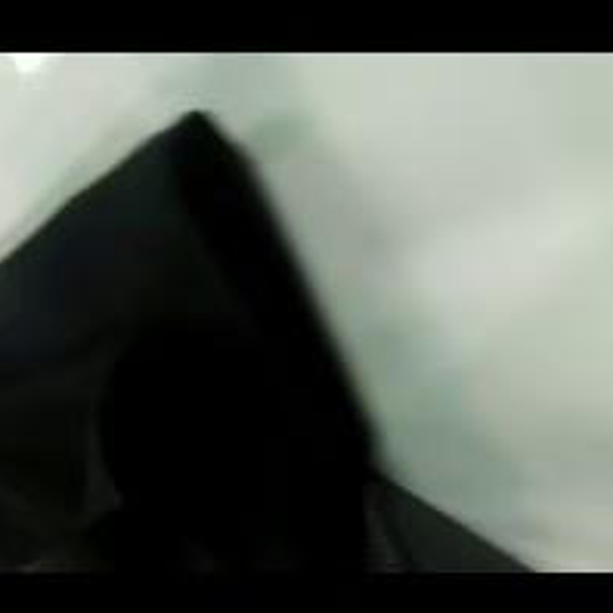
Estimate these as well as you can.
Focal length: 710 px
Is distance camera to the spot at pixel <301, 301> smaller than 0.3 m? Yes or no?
Yes.
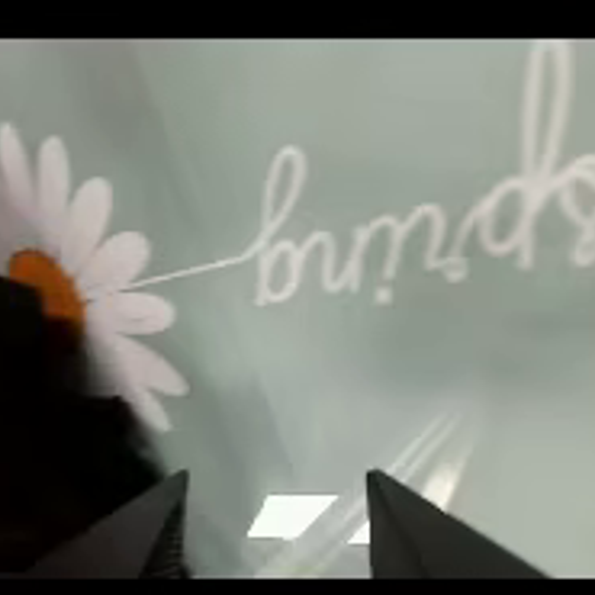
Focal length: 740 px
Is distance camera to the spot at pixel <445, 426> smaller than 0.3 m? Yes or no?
Yes.
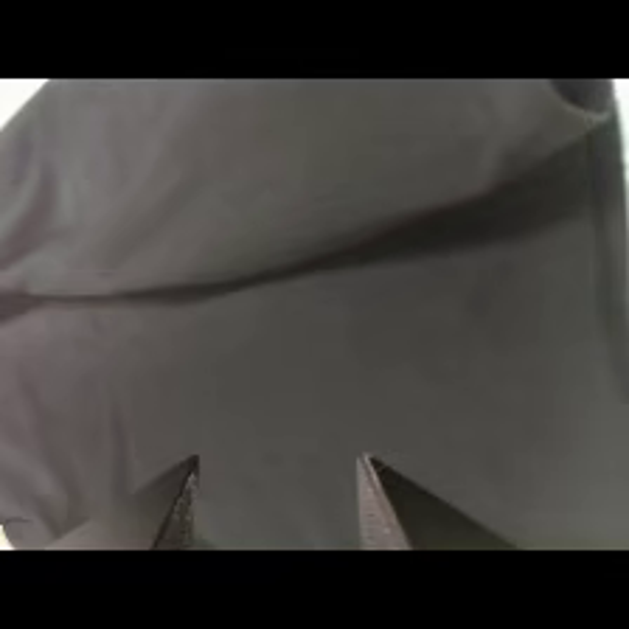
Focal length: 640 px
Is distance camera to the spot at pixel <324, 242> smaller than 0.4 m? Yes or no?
Yes.
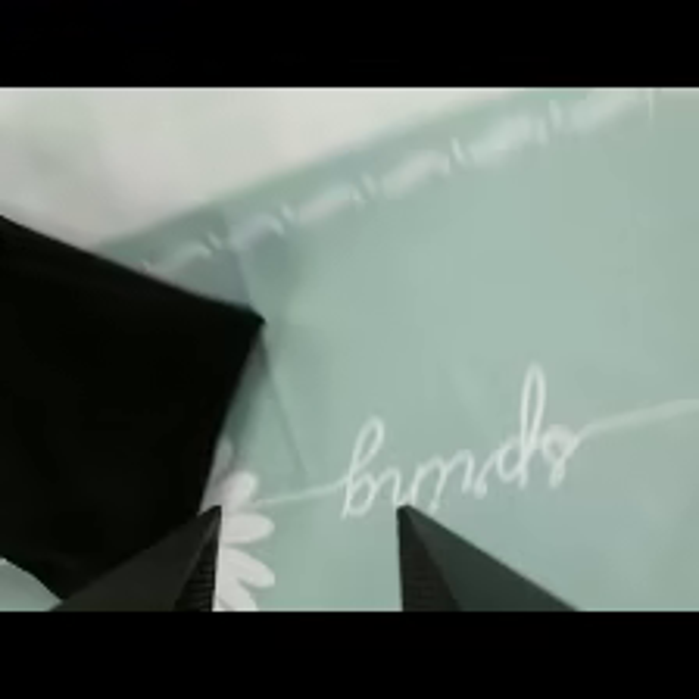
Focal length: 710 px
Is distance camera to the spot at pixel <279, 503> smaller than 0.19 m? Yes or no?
No.
